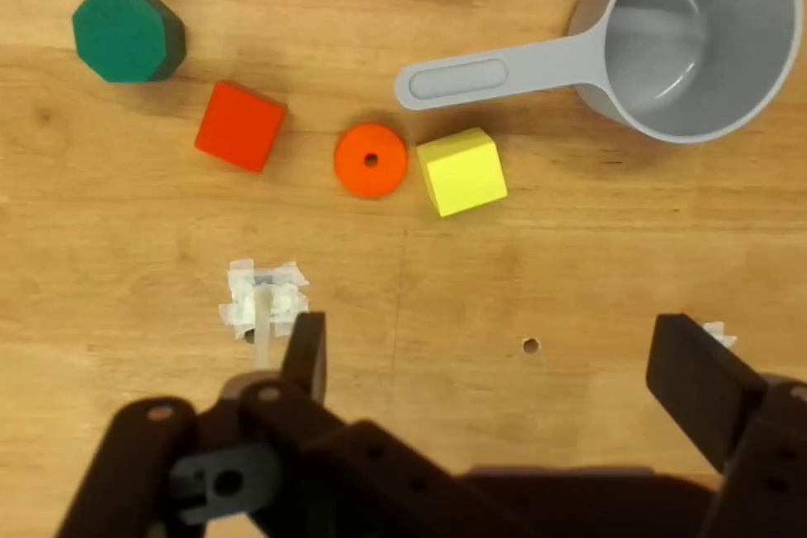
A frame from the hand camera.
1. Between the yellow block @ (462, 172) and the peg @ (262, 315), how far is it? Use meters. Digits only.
0.131
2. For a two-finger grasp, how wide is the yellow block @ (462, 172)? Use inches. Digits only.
1.4
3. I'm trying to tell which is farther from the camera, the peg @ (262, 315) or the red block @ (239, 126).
peg
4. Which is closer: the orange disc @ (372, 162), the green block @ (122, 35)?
green block
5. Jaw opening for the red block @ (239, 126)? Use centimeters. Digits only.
3.3
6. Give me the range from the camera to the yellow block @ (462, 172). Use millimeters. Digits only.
289
